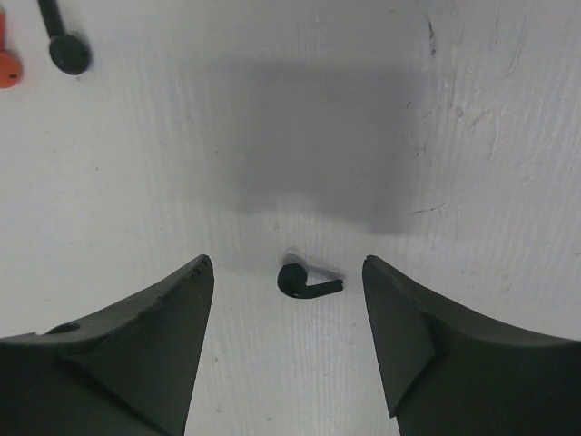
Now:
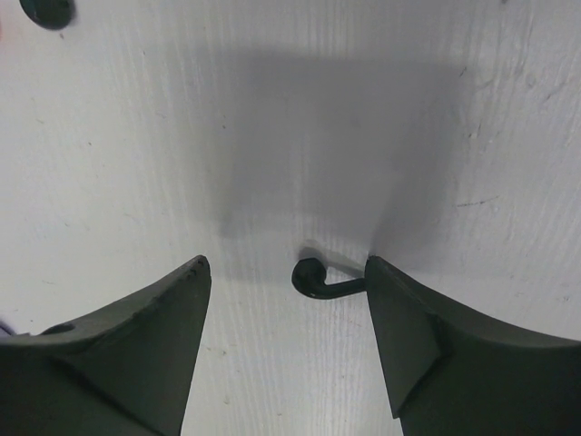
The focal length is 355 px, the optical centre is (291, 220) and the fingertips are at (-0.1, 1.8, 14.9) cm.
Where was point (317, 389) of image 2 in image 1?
[303, 389]
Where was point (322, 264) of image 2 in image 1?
[303, 268]
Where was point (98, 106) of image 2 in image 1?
[106, 136]
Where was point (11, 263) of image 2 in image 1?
[12, 282]
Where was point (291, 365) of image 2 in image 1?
[279, 367]
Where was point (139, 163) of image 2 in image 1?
[141, 185]
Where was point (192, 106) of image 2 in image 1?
[189, 135]
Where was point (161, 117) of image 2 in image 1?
[162, 145]
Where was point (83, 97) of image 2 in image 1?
[94, 129]
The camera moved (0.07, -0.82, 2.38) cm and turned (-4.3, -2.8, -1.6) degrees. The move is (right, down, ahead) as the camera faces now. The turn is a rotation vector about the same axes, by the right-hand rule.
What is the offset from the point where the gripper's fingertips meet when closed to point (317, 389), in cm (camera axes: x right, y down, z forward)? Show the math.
Match in image 1: (303, 389)
Lens distortion: small
With the camera's turn undone = (303, 389) rotated by (4.3, 2.8, 1.6) degrees = (316, 358)
Shift in y = 358 - 389 = -31 px
Pixels from centre = 358 - 220 = 138 px
Depth = (focal length · move down - pixels from centre · move ahead) / shift = (355 · (-0.82) - 138 · 2.38) / (-31) = (-291.1 - 328.44) / (-31) = -619.54 / (-31) = 20.0 cm
Right of the camera = (x - centre x) · depth / focal length = (317 - 291) · 20.0 / 355 = 1.5 cm
Down from the camera = (y - centre y) · depth / focal length = (389 - 220) · 20.0 / 355 = 9.5 cm
From the fingertips = (right, down, depth) - fingertips = (1.5, 9.5, 20.0) - (-0.1, 1.8, 14.9) = (1.6, 7.7, 5.1) cm
Would the fingertips close on that exact spot? no
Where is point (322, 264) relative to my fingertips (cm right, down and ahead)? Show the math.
Match in image 1: (303, 268)
Lens distortion: small
With the camera's turn undone = (303, 268) rotated by (4.3, 2.8, 1.6) degrees = (319, 242)
Shift in y = 242 - 264 = -22 px
Pixels from centre = 242 - 220 = 22 px
Depth = (focal length · move down - pixels from centre · move ahead) / shift = (355 · (-0.82) - 22 · 2.38) / (-22) = (-291.1 - 52.36) / (-22) = -343.46 / (-22) = 15.6 cm
Right of the camera = (x - centre x) · depth / focal length = (322 - 291) · 15.6 / 355 = 1.4 cm
Down from the camera = (y - centre y) · depth / focal length = (264 - 220) · 15.6 / 355 = 1.9 cm
From the fingertips = (right, down, depth) - fingertips = (1.4, 1.9, 15.6) - (-0.1, 1.8, 14.9) = (1.5, 0.1, 0.7) cm
Would the fingertips close on that exact spot? yes
